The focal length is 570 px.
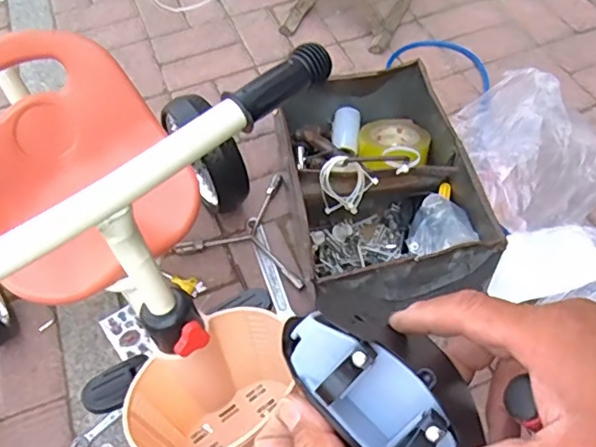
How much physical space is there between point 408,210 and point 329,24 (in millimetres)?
548

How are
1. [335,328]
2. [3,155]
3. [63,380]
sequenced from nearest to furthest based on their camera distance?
[335,328], [3,155], [63,380]

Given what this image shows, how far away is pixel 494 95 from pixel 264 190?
0.45 meters

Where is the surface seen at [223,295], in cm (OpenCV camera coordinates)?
(-11.9, 11.5, 90.9)

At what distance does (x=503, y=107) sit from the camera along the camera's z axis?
39.42 inches

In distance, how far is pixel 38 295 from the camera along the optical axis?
566mm

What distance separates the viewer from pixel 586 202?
0.99 metres

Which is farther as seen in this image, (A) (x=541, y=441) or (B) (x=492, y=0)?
(B) (x=492, y=0)

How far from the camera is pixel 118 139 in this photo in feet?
2.12

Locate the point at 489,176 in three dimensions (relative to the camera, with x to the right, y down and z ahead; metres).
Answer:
(0.323, -0.079, 0.956)

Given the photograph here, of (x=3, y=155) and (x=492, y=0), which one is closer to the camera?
(x=3, y=155)

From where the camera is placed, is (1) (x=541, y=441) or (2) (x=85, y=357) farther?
(2) (x=85, y=357)

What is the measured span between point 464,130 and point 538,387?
822 millimetres

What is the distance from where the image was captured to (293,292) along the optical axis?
35.47 inches

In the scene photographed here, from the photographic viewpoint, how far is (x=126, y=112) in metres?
0.64

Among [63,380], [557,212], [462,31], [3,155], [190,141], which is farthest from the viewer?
[462,31]

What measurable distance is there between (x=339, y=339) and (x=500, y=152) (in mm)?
770

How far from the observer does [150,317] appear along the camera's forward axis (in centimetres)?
44.2

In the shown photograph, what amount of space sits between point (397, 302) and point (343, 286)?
0.09 meters

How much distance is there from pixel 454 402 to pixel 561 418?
8.3 cm

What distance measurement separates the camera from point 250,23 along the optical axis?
124.9cm

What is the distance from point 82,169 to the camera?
639 millimetres

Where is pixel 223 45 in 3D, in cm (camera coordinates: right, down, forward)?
(-15.9, -38.4, 122.0)
